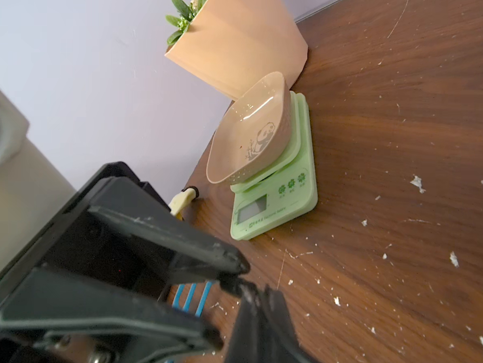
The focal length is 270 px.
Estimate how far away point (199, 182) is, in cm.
54.9
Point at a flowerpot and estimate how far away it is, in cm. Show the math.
Pixel: (242, 39)
Edge pixels: (206, 1), (302, 69)
Apparent size = √((302 − 206)² + (69 − 1)²) = 118 px
True size ≈ 18.1 cm
Distance = focal length × true size / apparent size = 270 × 18.1 / 118 = 41.4 cm
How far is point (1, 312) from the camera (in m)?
0.097
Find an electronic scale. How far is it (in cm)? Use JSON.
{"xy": [277, 195], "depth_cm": 31.7}
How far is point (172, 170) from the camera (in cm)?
66.4
